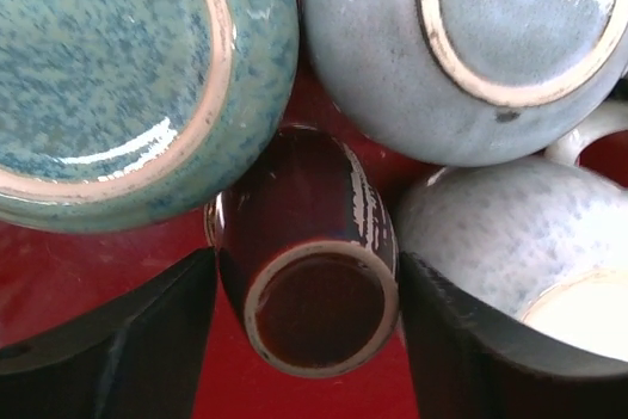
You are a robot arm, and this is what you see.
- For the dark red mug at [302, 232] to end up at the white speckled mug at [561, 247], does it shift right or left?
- Right.
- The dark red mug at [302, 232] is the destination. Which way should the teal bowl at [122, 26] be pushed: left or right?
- Right.
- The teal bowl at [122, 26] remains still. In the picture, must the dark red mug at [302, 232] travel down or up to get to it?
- Up.
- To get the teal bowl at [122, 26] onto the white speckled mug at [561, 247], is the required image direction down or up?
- Down.
